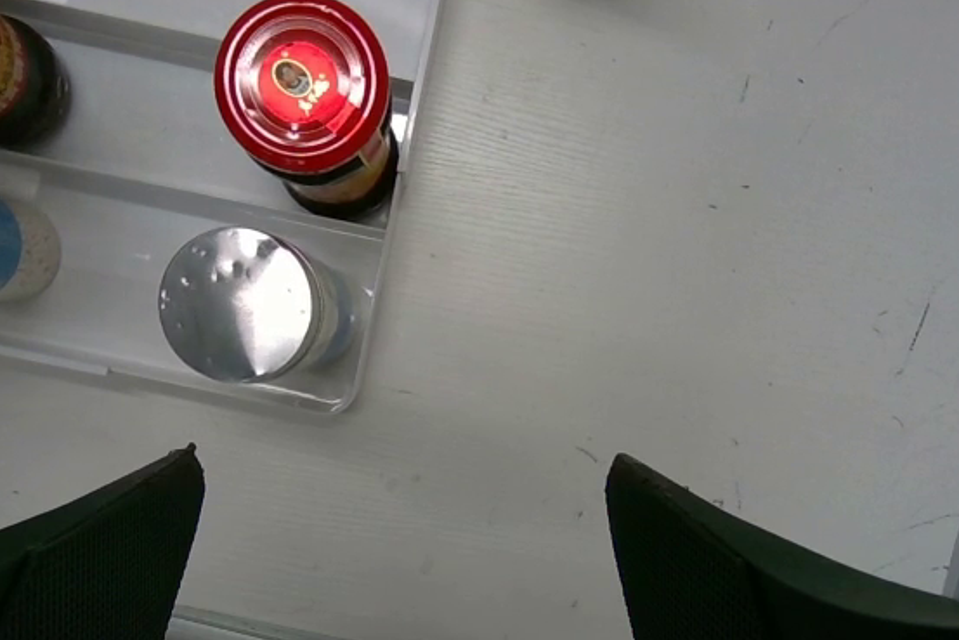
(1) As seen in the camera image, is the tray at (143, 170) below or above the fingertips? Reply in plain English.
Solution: The tray at (143, 170) appears above the fingertips in the camera image.
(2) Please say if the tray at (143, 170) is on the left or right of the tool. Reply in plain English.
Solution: Left, no doubt.
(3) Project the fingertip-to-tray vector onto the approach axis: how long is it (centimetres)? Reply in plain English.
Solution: Approximately 26.0 cm.
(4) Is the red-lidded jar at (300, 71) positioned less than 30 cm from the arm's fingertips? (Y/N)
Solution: Y
